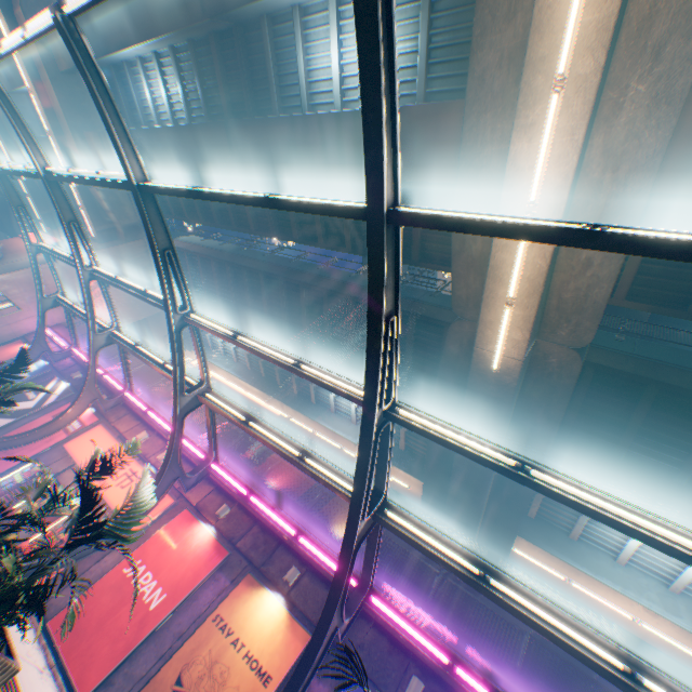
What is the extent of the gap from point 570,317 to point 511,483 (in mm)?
7146

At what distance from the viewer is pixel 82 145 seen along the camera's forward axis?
2431cm

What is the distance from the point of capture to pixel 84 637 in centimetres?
941

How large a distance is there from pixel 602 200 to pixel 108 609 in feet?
55.6

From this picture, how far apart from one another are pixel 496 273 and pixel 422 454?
13.1 meters

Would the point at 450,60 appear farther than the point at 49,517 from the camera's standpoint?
No

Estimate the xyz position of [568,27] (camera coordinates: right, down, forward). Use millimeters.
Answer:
(4260, -6104, 6633)

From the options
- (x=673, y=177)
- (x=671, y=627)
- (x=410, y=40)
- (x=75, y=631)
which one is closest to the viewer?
(x=673, y=177)

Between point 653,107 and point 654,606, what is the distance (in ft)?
56.2

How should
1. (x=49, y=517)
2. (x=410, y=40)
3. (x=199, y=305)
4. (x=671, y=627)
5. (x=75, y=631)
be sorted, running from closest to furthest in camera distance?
(x=75, y=631) → (x=410, y=40) → (x=49, y=517) → (x=671, y=627) → (x=199, y=305)

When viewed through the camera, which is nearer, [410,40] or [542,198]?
[542,198]

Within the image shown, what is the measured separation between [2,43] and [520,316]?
1553 centimetres

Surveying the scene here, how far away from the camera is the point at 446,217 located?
163 inches

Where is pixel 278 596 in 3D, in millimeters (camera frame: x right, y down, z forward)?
(-1981, 7336, 10141)

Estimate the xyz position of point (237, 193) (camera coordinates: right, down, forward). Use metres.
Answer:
(-2.04, -2.87, 6.49)

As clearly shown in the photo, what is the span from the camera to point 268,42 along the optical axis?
13781 millimetres

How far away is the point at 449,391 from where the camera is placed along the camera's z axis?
13.7m

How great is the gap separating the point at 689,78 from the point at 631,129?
999mm

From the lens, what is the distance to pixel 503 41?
7855 mm

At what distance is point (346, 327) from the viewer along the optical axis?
19250mm

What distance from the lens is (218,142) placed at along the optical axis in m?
16.3

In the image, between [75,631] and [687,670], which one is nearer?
[75,631]

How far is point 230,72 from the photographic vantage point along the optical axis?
16.1m
